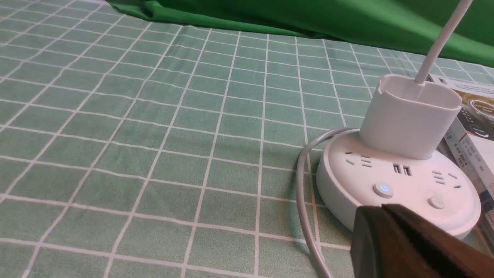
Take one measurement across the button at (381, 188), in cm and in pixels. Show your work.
Actual size ≈ 1.5 cm
Edge pixels: (374, 185), (392, 194)
Size in the image = sqrt((392 - 374)^2 + (194 - 185)^2) = 20 px
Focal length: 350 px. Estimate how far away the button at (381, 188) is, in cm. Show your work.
Distance from the camera = focal length * actual size / size in the image = 350 * 1.5 / 20 = 26.2 cm
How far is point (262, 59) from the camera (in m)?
0.531
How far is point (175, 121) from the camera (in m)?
0.373
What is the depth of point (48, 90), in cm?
38.9
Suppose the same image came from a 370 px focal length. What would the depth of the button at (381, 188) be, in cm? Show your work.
Distance from the camera = focal length * actual size / size in the image = 370 * 1.5 / 20 = 27.8 cm
